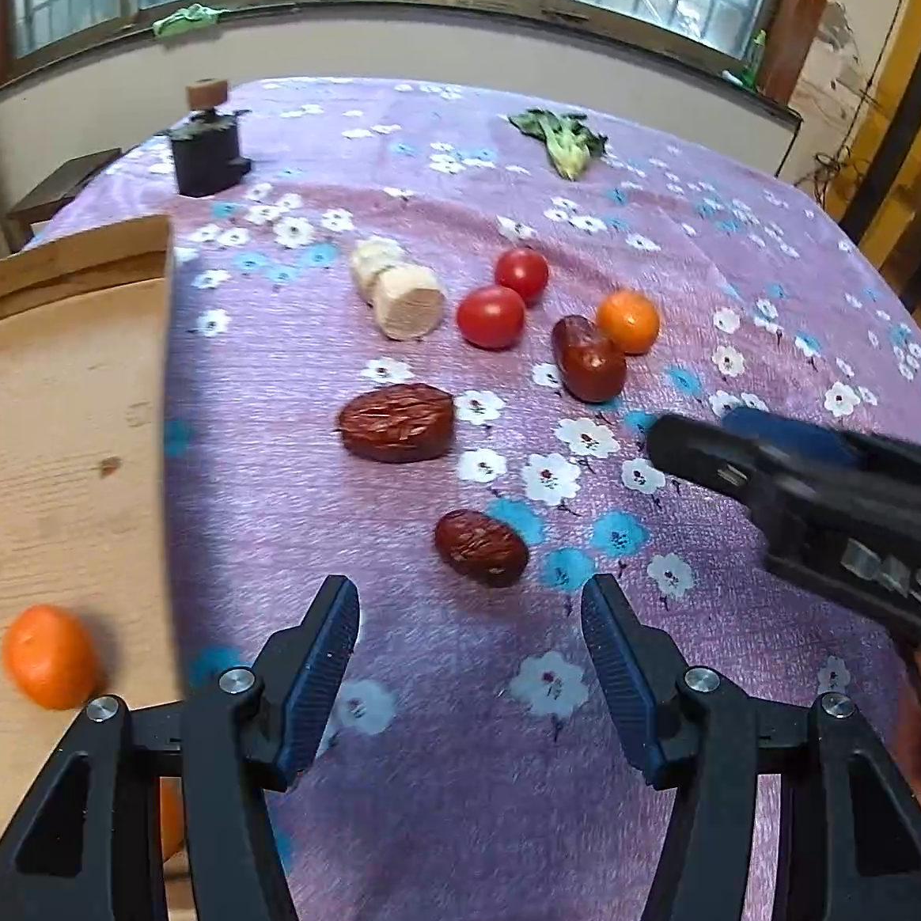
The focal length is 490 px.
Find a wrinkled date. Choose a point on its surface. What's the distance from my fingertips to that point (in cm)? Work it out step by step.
Where the fingertips would meet: at (468, 586), depth ≈ 13.1 cm
Wrinkled date: at (482, 548), depth ≈ 15.3 cm
Ahead = object depth − fingertip depth = 15.3 − 13.1 = 2.2 cm
Right of the fingertips ≈ 0.4 cm
Down from the fingertips ≈ -0.6 cm
Distance = √(ahead² + right² + down²) = √(2.2² + 0.4² + (-0.6)²) = 2.3 cm
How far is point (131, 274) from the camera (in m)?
0.219
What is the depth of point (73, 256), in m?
0.191
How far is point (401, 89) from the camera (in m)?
0.497
